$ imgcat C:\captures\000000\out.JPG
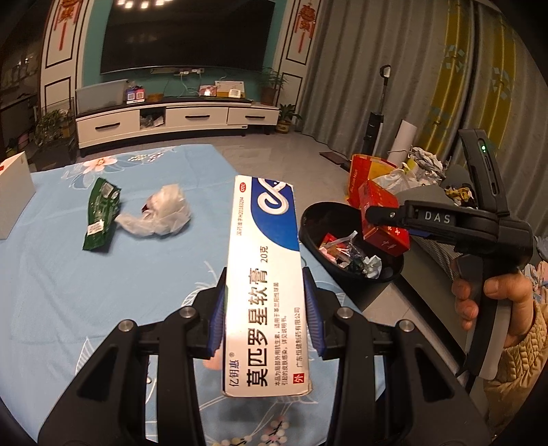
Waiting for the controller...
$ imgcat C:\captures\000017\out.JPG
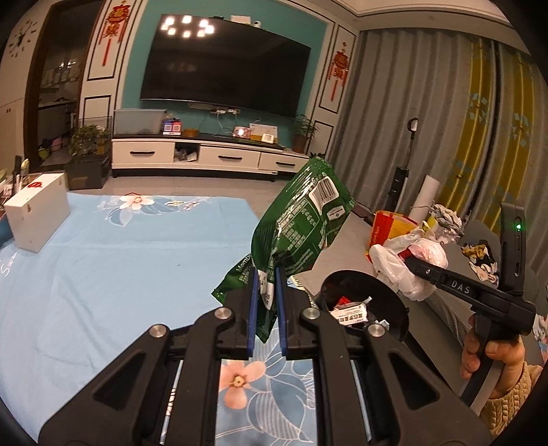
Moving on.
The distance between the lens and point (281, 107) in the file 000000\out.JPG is 2.317 m.
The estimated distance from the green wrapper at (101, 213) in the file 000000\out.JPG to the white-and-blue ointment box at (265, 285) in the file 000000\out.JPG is 0.292 m.
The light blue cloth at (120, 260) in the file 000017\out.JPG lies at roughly 0.339 m from the camera.
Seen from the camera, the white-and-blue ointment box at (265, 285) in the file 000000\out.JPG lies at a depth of 0.101 m.
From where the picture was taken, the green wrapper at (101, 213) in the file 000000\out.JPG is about 0.248 m away.
